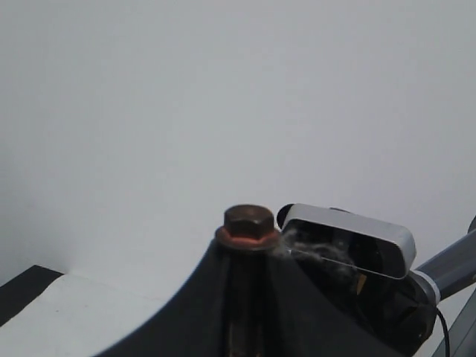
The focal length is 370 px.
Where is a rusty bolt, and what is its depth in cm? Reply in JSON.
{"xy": [250, 221], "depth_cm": 10.3}
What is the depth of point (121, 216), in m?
0.69
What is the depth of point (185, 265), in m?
0.70
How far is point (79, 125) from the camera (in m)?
0.65
